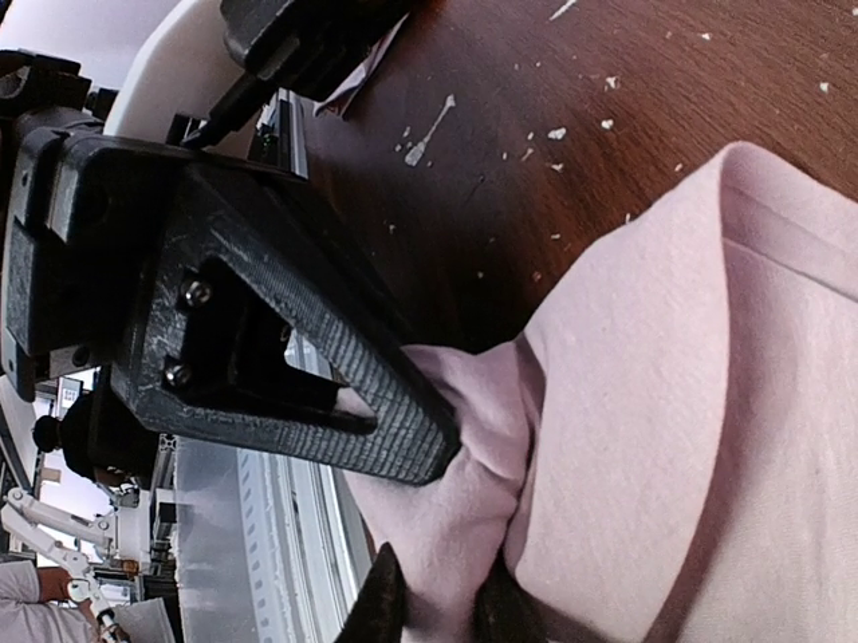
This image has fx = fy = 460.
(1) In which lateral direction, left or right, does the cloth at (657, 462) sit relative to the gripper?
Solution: right
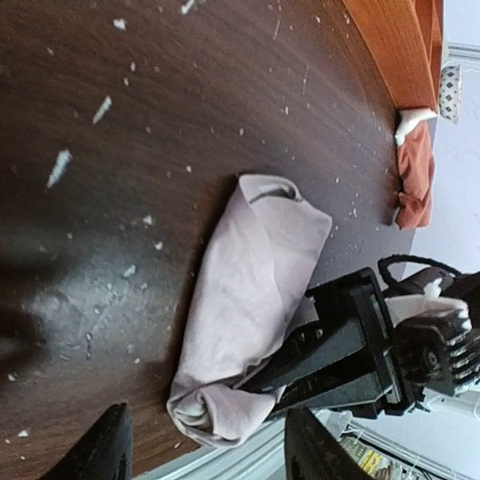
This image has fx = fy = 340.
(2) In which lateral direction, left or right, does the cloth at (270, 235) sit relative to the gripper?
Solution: right
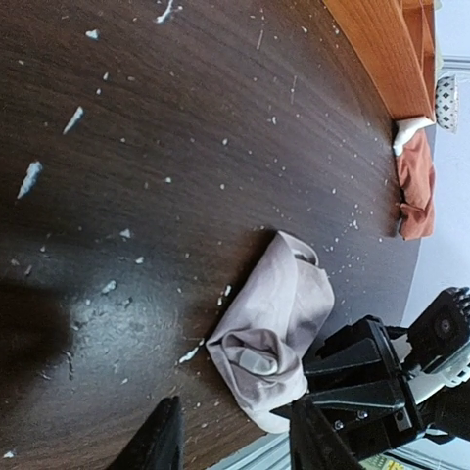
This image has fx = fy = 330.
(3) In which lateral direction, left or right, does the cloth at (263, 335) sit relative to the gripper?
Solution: right
